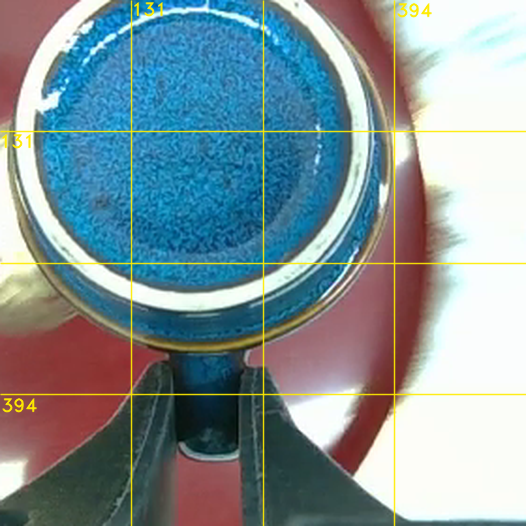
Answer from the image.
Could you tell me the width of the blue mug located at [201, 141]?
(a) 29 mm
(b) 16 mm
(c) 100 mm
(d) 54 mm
d
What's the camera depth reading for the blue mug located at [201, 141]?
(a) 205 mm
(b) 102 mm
b
